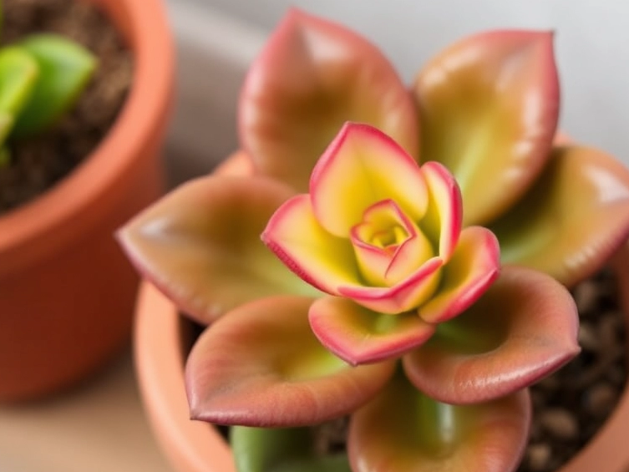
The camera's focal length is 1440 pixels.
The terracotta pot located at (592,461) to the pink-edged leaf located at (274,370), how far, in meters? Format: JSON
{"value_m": 0.065}

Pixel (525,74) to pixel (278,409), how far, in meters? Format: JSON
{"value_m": 0.081}

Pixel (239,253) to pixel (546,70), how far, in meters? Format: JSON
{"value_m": 0.068}

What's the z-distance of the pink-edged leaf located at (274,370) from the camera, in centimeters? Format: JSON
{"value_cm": 25.4}

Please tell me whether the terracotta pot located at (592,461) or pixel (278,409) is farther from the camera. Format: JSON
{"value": "terracotta pot located at (592,461)"}

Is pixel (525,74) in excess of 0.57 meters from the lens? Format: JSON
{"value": false}

